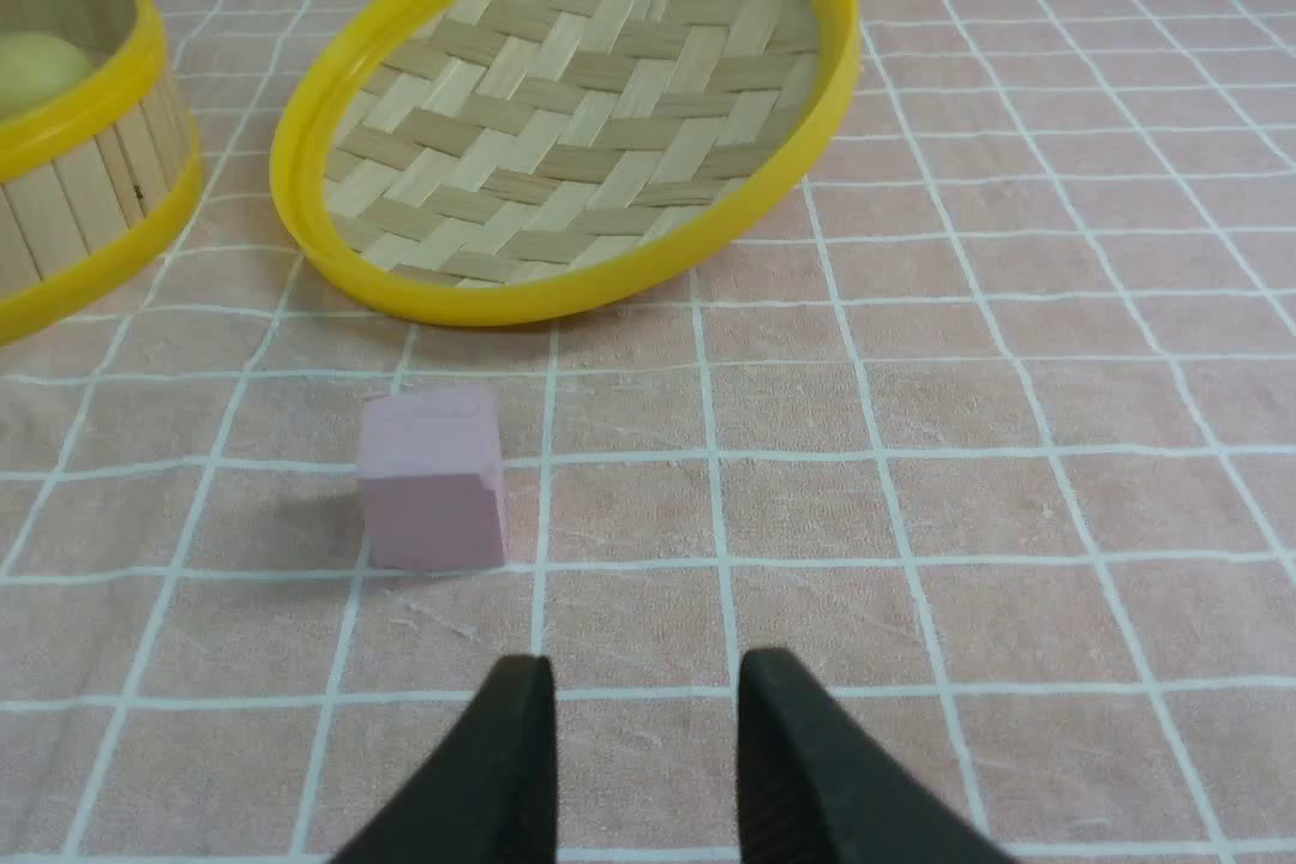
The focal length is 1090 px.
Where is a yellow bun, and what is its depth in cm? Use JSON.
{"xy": [12, 72], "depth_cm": 39.2}
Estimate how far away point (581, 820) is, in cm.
23.2
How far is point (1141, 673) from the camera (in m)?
0.254
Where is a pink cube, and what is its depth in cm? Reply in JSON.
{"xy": [435, 480], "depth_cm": 26.5}
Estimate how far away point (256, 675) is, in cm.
26.4
